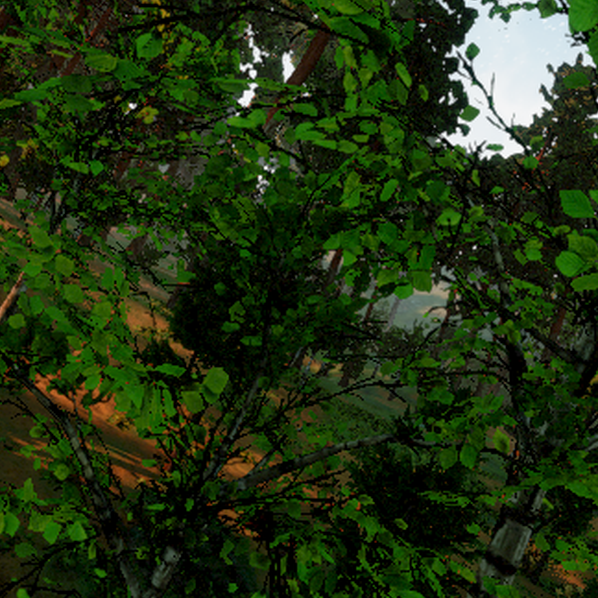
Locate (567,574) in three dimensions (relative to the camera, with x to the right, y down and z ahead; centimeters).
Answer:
(1158, 1160, 2595)

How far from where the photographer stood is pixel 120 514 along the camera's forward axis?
1480cm

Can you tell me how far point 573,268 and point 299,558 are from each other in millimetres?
3889

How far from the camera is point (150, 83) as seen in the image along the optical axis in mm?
3158

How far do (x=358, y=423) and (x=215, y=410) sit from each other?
10.6 meters

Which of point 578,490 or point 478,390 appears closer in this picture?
point 578,490

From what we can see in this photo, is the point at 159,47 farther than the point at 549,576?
No

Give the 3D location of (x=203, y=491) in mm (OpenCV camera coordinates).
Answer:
(-728, 1491, 4913)

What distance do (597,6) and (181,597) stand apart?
12.7 m

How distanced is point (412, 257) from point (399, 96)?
1942mm

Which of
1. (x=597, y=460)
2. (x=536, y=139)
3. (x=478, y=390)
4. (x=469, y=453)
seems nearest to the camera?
(x=469, y=453)

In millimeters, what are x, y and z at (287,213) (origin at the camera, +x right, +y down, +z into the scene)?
(-86, -778, 5136)

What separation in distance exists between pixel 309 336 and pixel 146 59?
1173cm

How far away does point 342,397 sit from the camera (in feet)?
131

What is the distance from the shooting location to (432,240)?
5.88 m

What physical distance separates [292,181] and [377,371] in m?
59.7

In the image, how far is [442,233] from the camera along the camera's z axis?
226 inches

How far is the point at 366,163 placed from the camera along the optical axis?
953cm

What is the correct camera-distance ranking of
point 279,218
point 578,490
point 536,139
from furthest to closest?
1. point 536,139
2. point 279,218
3. point 578,490

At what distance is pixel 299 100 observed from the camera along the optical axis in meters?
3.27

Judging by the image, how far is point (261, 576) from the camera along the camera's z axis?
49.4 ft

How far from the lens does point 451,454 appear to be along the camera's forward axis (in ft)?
15.8
